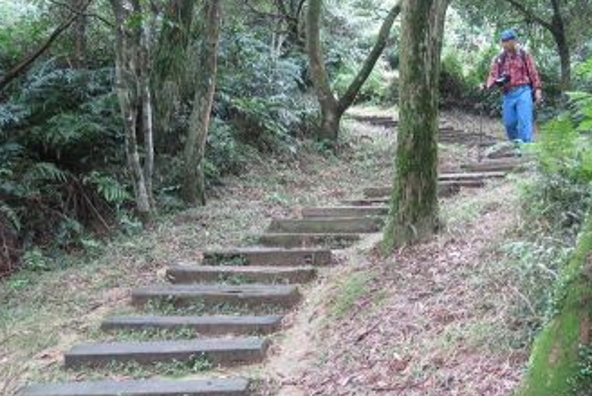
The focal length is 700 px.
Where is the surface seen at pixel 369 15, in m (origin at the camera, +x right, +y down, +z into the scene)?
(2.15, -5.26, 20.55)

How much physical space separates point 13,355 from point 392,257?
3239 millimetres

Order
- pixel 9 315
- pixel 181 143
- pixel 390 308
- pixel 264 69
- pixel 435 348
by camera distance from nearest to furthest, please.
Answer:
pixel 435 348 < pixel 390 308 < pixel 9 315 < pixel 181 143 < pixel 264 69

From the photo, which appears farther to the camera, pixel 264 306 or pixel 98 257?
pixel 98 257

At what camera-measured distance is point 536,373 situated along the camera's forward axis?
2625mm

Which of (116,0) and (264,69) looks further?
(264,69)

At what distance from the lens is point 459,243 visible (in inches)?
240

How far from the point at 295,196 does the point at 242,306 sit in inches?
163

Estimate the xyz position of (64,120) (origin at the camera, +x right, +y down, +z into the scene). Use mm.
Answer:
(-2840, -942, 9099)

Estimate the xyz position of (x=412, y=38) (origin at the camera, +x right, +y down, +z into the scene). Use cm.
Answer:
(104, -140, 623)

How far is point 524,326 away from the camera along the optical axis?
4084 mm

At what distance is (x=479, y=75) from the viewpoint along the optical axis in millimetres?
17273

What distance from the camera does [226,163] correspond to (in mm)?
10702

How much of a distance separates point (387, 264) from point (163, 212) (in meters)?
3.91

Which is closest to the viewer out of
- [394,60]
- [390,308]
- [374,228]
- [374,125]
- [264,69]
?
[390,308]

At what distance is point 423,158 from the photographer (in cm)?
626

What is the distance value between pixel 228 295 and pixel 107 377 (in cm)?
143

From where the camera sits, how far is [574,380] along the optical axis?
255 centimetres

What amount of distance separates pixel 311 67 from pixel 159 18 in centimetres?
389

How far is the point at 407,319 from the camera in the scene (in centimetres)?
509

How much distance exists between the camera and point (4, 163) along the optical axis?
345 inches

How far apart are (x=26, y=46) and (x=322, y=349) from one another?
7.49 metres

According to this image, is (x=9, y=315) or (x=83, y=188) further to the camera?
(x=83, y=188)
